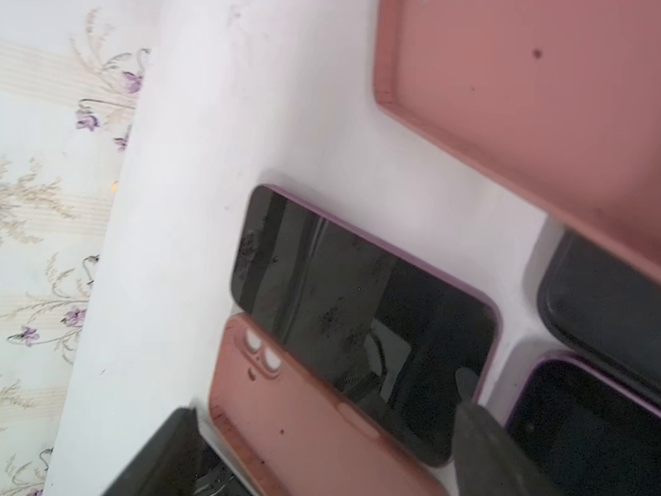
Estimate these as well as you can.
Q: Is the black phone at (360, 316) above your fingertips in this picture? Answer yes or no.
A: yes
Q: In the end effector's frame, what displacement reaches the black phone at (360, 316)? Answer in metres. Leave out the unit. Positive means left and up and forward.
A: -0.015, -0.048, 0.088
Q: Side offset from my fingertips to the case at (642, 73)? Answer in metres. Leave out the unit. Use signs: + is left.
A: -0.056
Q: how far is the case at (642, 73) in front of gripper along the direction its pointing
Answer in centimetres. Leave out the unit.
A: 1.3
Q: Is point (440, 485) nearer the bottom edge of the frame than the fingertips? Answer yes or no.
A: yes
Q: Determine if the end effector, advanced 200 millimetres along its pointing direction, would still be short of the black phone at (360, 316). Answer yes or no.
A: no
